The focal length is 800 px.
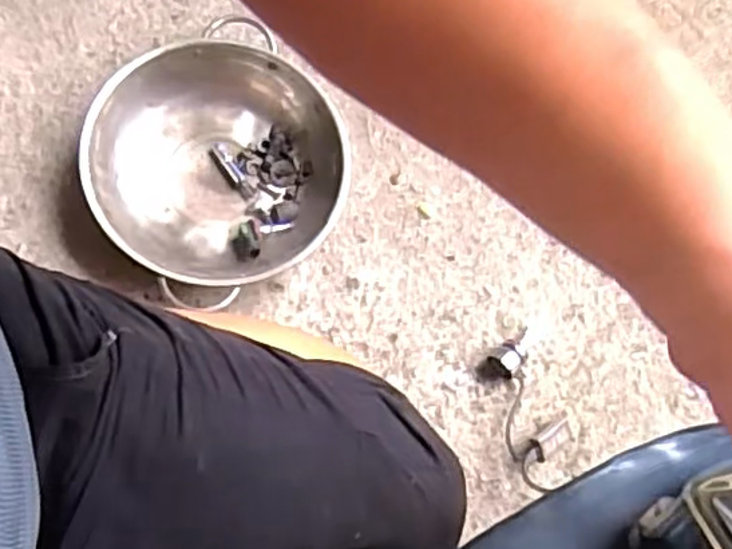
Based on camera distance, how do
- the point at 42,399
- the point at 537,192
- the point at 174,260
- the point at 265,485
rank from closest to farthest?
the point at 537,192 → the point at 42,399 → the point at 265,485 → the point at 174,260

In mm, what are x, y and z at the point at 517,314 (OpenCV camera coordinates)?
(167, 43, 889)

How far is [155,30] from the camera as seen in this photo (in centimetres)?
89.2

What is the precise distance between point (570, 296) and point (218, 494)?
20.72 inches

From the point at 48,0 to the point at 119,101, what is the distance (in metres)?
0.165

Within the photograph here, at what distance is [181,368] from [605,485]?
26.9 centimetres

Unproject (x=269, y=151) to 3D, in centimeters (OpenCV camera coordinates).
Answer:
(-10.6, -13.5, 88.4)

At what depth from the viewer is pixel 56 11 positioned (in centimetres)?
87.6

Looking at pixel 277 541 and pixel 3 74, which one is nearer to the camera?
pixel 277 541

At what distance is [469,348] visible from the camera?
0.869m

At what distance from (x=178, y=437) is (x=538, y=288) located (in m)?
0.511

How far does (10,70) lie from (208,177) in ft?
0.789

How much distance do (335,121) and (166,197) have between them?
197mm

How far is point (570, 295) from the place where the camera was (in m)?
0.900

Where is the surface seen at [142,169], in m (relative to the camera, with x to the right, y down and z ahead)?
(-0.236, -0.111, 0.847)

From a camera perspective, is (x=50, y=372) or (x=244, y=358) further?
(x=244, y=358)

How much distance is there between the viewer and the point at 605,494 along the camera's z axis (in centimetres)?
42.3

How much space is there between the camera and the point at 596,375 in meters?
0.887

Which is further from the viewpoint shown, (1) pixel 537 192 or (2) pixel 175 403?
(2) pixel 175 403

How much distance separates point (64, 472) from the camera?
1.501 ft

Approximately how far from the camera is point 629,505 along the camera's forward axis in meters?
0.422

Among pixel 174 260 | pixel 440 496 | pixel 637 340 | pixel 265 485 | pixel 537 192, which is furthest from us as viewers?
pixel 637 340

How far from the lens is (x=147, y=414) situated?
49.5cm
